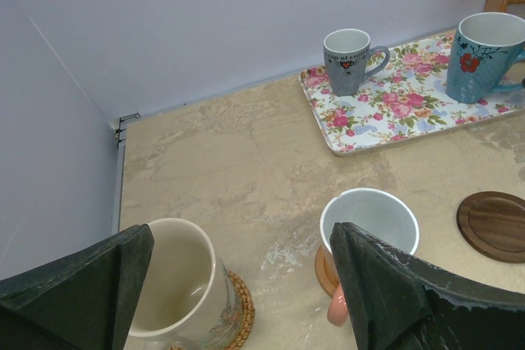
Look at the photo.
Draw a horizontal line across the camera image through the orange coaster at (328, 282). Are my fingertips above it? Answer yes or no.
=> Yes.
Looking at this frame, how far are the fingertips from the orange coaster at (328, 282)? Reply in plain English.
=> The straight-line distance between the gripper tips and the orange coaster at (328, 282) is 9.2 inches.
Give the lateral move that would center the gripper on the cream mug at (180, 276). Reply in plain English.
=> The lateral offset of the cream mug at (180, 276) from the gripper fingertips is 2.9 inches to the left.
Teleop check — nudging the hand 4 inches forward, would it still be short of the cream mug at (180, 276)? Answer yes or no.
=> No.
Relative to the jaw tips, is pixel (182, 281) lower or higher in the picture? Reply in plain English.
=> Pixel (182, 281) is lower in the picture.
